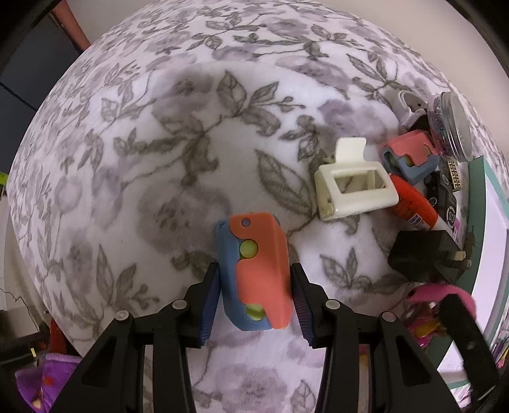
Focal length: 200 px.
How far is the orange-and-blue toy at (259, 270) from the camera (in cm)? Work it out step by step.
Actual span ≈ 4.0 cm
Endpoints: (220, 275), (289, 268)
Span in the image = sqrt((289 - 220)^2 + (275 - 268)^2) = 69 px
Distance from the camera = focal length * actual span / span in the image = 200 * 4.0 / 69 = 11.6 cm
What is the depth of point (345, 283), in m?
0.124
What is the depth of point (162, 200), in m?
0.135
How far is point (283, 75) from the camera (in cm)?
14.4
